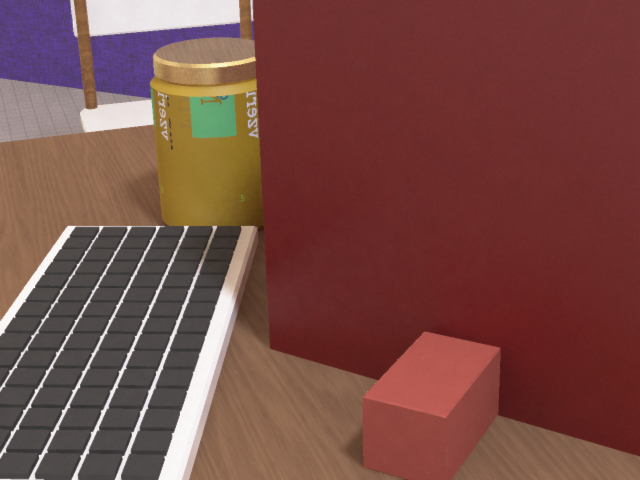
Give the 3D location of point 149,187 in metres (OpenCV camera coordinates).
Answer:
(-0.131, -0.040, 0.871)

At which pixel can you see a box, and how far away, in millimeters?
(431, 408), 494 millimeters

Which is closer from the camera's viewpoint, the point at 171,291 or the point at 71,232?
the point at 171,291

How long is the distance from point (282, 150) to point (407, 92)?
8.2 cm

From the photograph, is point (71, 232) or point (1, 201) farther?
point (1, 201)

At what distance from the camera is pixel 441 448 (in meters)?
0.495

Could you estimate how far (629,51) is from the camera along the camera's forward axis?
460 millimetres

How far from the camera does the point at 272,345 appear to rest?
2.054ft

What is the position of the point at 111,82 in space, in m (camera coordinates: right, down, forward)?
(-0.821, -0.620, 4.478)

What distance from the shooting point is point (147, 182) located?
2.892 ft

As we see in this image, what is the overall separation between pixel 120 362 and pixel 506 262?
20.4 centimetres

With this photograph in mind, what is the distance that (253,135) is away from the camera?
749 mm

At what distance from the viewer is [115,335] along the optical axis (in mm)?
611

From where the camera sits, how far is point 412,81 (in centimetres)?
52.0

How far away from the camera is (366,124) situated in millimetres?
542

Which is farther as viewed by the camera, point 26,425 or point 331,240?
point 331,240

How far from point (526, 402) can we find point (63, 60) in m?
4.241

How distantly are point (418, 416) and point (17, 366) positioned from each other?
21.8 cm
